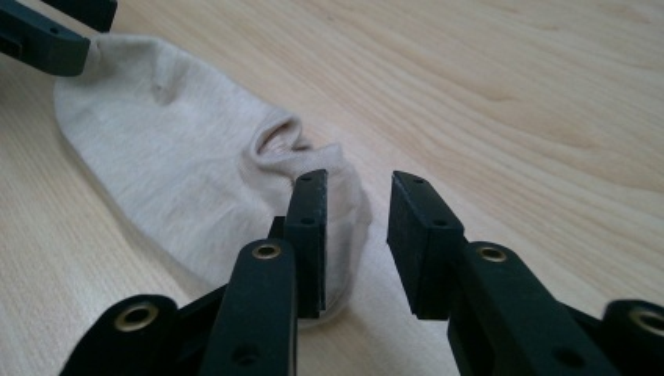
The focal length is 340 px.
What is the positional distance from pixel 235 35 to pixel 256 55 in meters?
0.03

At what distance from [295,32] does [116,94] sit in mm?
120

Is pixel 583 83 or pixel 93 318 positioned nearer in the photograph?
pixel 93 318

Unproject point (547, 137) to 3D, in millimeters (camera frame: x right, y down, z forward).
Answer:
(119, -28, 186)

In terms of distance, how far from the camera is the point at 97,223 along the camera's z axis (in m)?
0.15

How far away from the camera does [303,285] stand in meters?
0.07

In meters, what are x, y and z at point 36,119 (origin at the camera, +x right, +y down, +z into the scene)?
(-0.158, -0.036, 0.181)

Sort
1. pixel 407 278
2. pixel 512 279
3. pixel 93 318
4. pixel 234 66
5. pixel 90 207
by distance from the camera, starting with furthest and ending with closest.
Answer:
1. pixel 234 66
2. pixel 90 207
3. pixel 93 318
4. pixel 407 278
5. pixel 512 279

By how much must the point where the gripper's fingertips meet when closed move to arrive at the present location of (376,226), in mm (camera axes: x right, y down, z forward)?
(11, 11, 39)

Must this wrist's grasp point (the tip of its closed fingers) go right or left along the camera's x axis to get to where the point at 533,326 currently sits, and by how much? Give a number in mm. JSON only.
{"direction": "right", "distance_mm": 22}

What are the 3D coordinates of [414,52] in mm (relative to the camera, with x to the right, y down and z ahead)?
(55, -90, 226)

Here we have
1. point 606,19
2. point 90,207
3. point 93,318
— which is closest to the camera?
point 93,318

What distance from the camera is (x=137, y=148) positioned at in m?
0.16

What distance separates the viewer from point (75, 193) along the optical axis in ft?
0.51

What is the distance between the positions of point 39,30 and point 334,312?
16.1cm

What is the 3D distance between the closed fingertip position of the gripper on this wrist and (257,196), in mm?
46

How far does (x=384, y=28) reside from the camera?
0.24 m

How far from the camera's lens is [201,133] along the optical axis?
16.6 cm

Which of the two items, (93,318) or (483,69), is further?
(483,69)

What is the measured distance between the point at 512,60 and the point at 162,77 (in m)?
0.22

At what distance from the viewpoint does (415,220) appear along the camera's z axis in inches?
3.11

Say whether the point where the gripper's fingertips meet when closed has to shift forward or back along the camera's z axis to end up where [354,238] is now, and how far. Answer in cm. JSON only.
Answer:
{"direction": "forward", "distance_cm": 3.5}

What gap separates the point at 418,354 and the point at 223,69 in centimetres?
18.7

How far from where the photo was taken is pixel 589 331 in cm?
6.0

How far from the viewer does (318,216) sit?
7.7cm

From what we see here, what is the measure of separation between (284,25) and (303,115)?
9.0cm

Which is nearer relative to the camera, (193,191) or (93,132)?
(193,191)
